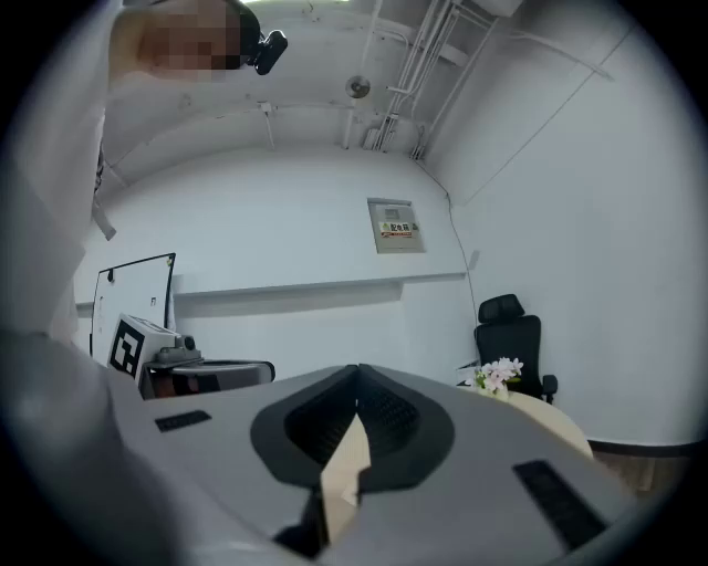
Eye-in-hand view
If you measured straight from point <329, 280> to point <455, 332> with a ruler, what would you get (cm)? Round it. 110 centimetres
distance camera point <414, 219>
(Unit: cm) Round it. 148 centimetres
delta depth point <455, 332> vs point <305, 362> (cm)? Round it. 20 centimetres
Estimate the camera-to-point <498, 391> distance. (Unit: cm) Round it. 43 centimetres
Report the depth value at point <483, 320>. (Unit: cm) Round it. 112 centimetres
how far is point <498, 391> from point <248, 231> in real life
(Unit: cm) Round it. 166 centimetres
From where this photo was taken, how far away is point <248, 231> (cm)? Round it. 109 centimetres
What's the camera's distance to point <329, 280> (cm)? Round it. 111 centimetres
